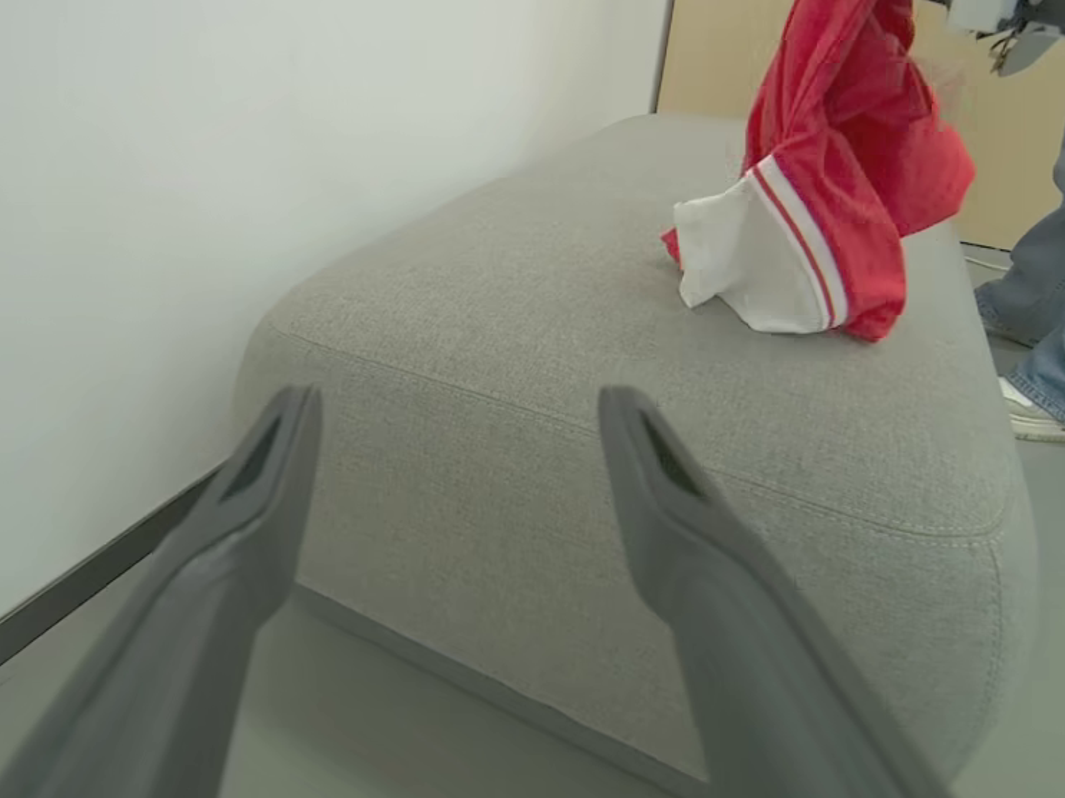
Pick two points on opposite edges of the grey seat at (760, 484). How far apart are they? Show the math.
Physical span ≈ 53.9 cm
Edges: (329, 269), (1033, 620)
Span in pixels = √((1033 − 329)² + (620 − 269)²) = 787 px
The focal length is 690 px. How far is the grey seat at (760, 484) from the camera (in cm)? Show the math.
Distance = focal length × physical span ÷ span in pixels = 690 × 53.9 ÷ 787 = 47.3 cm
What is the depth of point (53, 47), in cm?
54.7
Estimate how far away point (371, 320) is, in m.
0.527
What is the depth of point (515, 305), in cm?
52.4
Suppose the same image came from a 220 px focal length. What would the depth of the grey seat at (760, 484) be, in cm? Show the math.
Distance = focal length × physical span ÷ span in pixels = 220 × 53.9 ÷ 787 = 15.1 cm
